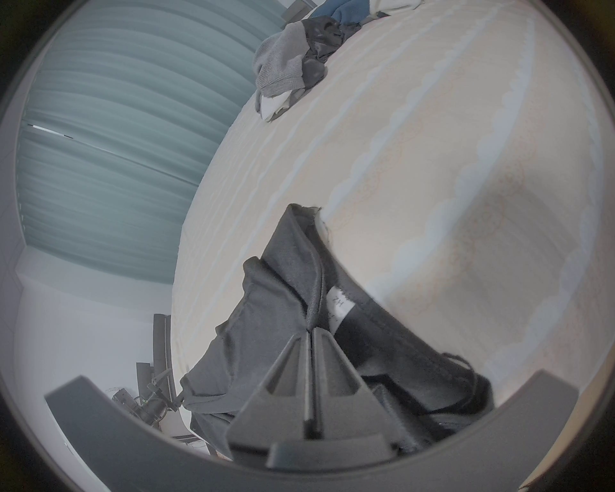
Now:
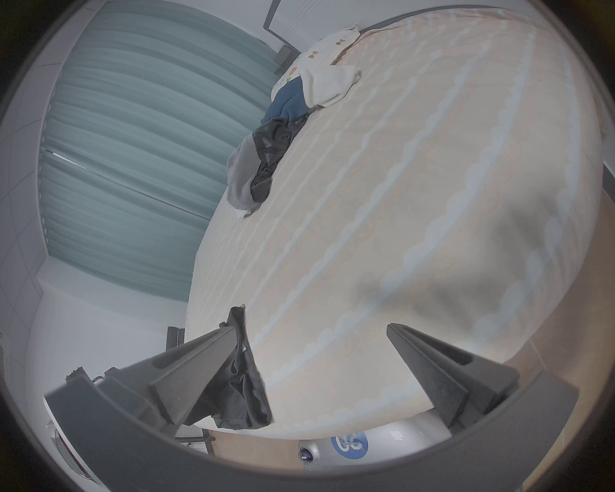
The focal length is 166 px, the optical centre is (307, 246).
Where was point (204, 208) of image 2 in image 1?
[196, 174]
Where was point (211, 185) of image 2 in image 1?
[206, 147]
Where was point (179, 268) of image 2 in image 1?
[165, 246]
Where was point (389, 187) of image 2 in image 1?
out of view
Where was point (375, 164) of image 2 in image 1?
out of view
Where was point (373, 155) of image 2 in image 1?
out of view
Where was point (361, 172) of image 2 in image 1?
out of view
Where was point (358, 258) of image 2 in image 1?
out of view
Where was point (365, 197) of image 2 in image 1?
out of view
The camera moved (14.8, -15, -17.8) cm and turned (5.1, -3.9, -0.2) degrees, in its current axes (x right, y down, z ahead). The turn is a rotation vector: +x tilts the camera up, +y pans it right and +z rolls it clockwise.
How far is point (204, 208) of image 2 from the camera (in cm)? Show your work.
Same point in image 1: (196, 174)
Lens distortion: too large to triangulate
Depth by eye ~ 153.0 cm
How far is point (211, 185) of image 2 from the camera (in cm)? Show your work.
Same point in image 1: (206, 147)
Lens distortion: too large to triangulate
Depth by eye ~ 142.3 cm
